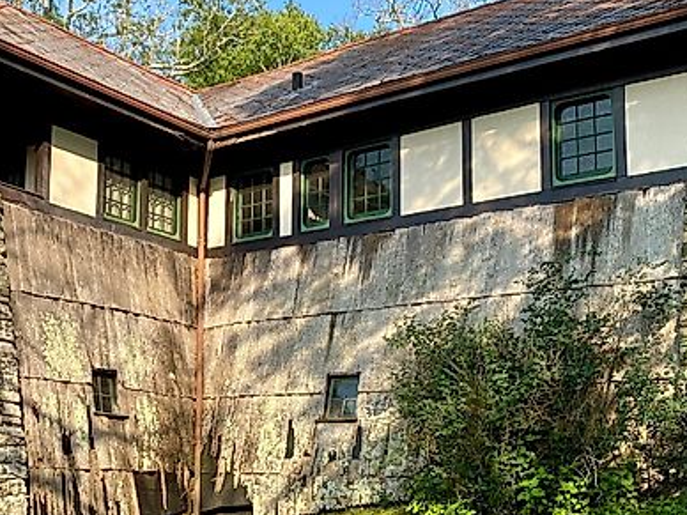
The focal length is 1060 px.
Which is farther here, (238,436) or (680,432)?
(238,436)

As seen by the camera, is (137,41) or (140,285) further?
(137,41)

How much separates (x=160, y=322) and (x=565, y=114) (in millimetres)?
6012

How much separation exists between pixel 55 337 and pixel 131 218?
8.39 ft

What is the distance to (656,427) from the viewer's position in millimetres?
11768

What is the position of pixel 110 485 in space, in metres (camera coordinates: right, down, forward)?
(-2.95, 2.89, 13.03)

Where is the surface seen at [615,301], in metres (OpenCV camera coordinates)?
(3.14, 0.54, 12.76)

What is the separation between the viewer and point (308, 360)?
570 inches

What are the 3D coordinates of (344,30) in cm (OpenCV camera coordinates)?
(-4, -652, 3178)

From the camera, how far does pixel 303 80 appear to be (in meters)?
17.2

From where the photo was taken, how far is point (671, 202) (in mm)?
12756

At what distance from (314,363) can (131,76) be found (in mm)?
5762

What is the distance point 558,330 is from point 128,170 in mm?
6405

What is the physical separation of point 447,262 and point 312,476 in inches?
130

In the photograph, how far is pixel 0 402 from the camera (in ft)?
38.5

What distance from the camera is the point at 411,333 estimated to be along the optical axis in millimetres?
12860

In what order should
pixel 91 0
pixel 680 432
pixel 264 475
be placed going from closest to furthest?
1. pixel 680 432
2. pixel 264 475
3. pixel 91 0

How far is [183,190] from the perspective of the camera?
15884mm

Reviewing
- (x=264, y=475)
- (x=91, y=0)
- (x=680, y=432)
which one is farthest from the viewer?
(x=91, y=0)

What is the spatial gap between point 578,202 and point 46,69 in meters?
6.57

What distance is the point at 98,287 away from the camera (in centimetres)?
1370

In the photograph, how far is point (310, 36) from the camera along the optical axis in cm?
3077

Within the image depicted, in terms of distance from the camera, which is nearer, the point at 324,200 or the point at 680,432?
the point at 680,432
